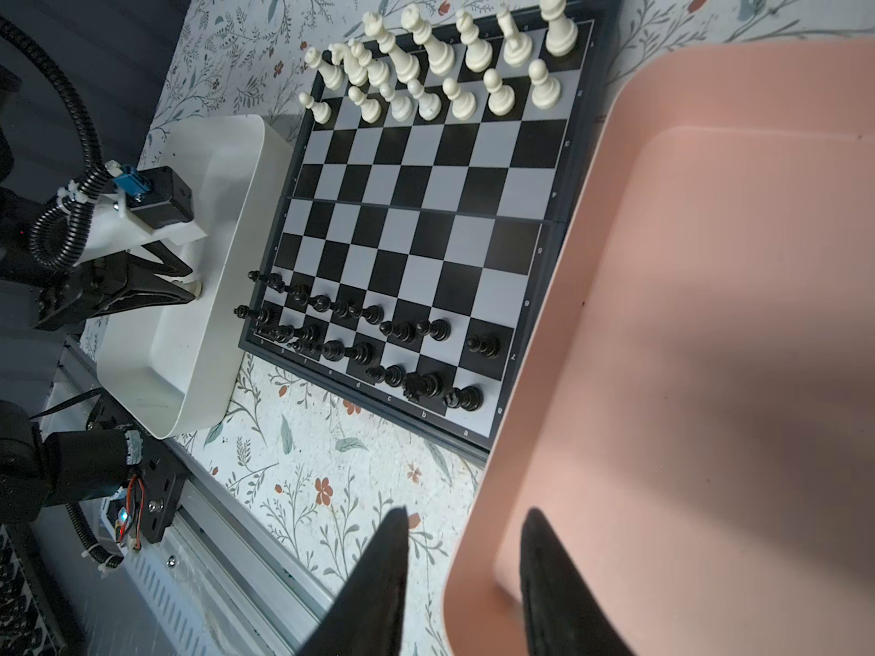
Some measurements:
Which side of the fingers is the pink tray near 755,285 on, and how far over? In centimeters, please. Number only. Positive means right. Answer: +13.1
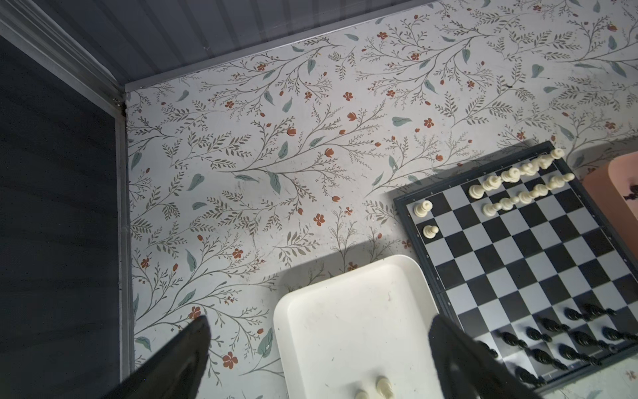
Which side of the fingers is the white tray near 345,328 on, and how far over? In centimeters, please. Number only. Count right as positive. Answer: +3.6
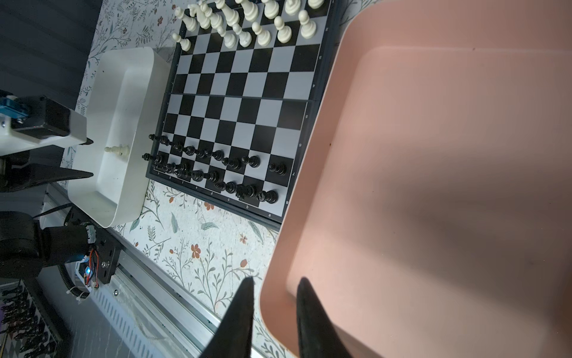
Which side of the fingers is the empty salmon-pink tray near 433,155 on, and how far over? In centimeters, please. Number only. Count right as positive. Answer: +13.0
